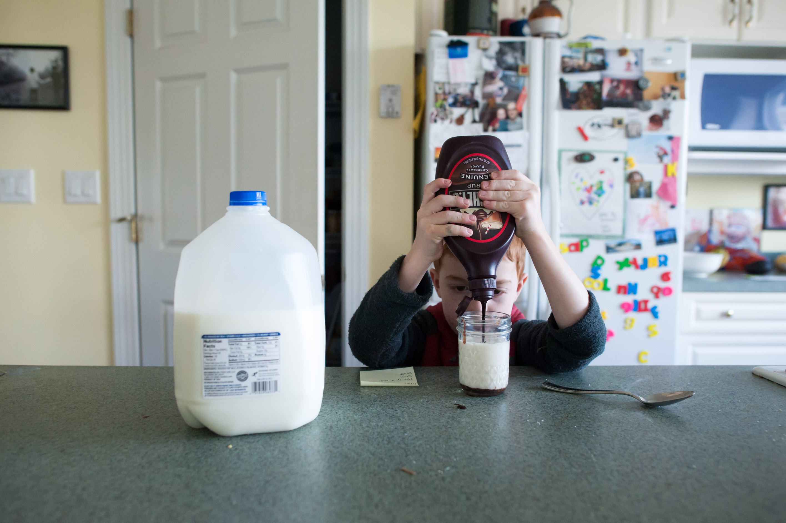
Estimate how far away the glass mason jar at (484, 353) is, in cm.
62.0
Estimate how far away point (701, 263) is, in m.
2.039
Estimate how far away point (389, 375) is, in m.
0.698
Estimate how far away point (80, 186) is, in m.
1.841
